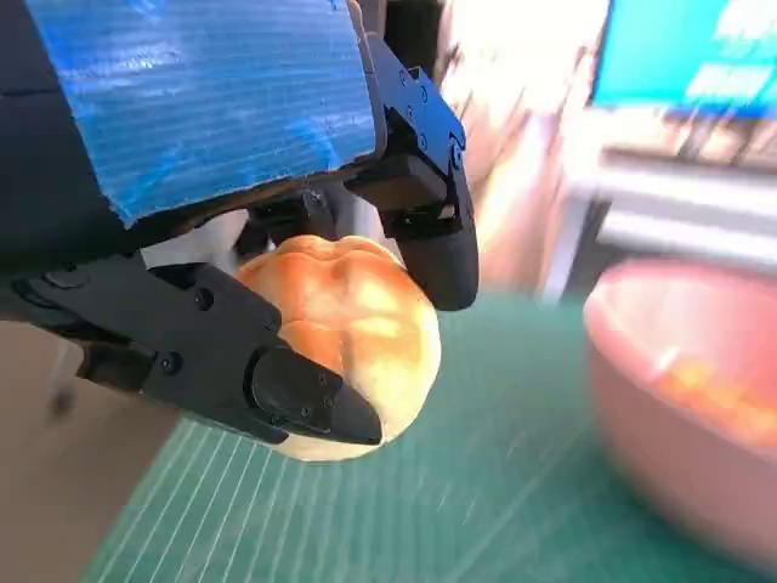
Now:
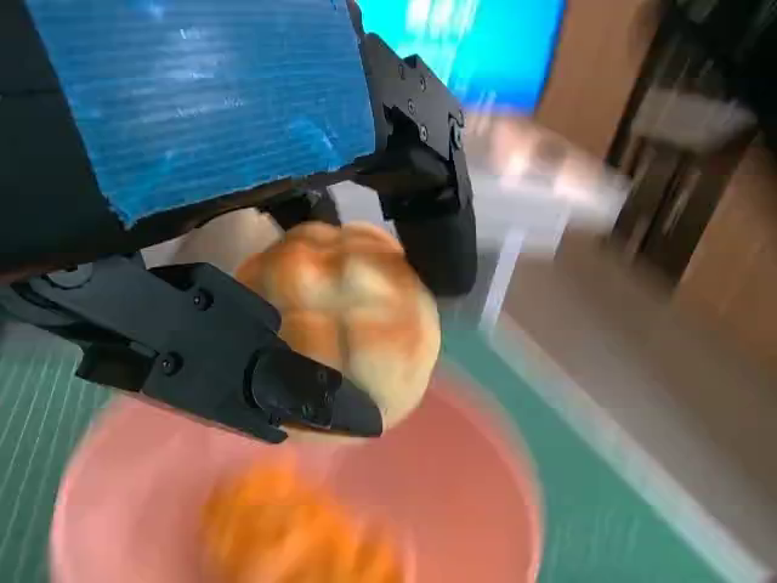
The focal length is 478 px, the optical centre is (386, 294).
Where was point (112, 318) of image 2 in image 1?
on the gripper
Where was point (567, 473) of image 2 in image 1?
out of view
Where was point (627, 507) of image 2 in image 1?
out of view
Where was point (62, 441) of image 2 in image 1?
[458, 365]
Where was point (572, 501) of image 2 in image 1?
out of view
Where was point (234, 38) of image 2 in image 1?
on the gripper
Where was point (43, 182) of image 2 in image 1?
on the gripper
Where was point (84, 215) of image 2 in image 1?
on the gripper
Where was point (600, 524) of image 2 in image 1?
out of view
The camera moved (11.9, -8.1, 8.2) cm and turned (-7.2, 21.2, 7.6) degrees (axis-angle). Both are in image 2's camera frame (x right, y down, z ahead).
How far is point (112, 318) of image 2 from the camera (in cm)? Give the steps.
In image 1: it moves with the camera, so can't triangulate
Depth ≈ 6.9 cm
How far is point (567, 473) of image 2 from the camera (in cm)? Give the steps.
In image 1: out of view, so can't triangulate
Depth ≈ 34.0 cm
